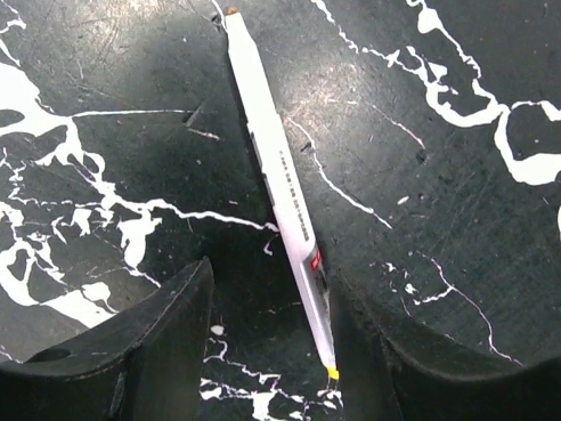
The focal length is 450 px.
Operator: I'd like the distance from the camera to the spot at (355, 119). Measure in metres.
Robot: 0.142 m.
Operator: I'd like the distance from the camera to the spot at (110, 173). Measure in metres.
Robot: The camera is 0.133 m from the spot at (110, 173).
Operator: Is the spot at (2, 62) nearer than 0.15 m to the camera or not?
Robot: Yes
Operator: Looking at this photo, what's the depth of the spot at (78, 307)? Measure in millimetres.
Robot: The camera is 146 mm from the spot at (78, 307).
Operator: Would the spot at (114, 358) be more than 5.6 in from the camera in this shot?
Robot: No
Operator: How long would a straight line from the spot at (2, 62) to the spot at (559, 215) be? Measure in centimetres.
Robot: I get 19.2 cm.
